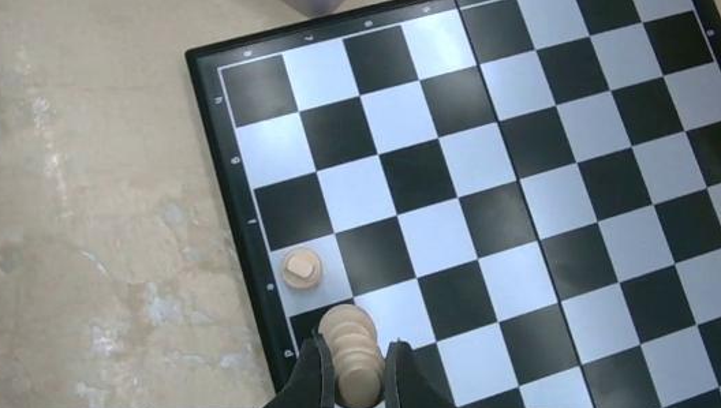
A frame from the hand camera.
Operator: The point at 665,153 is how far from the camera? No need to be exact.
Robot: 305 mm
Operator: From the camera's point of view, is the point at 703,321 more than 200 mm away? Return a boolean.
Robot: true
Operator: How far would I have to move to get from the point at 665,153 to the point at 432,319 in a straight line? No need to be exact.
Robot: 151 mm
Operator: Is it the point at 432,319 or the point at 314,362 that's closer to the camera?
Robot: the point at 314,362
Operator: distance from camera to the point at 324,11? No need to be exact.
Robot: 316 mm
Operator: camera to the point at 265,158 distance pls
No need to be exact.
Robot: 291 mm
